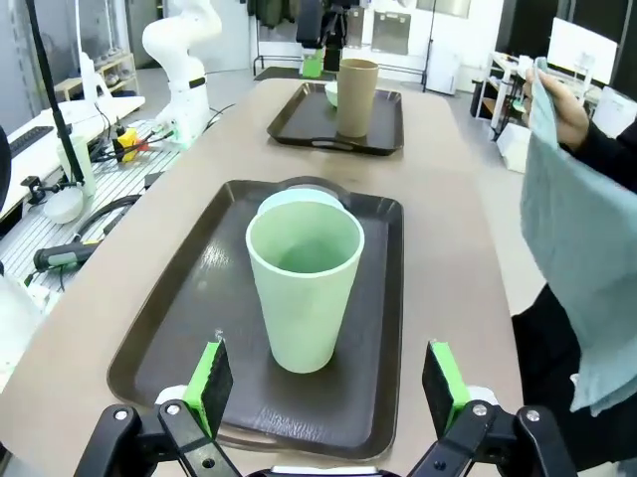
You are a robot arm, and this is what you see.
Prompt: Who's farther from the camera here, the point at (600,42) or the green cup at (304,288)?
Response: point at (600,42)

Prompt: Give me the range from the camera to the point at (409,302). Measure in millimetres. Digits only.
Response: 435

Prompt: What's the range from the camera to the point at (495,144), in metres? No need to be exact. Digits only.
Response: 2.93

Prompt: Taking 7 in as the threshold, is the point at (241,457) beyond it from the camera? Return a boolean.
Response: True

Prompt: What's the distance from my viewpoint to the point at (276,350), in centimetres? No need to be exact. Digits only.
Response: 34

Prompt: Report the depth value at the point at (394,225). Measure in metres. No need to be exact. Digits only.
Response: 0.52

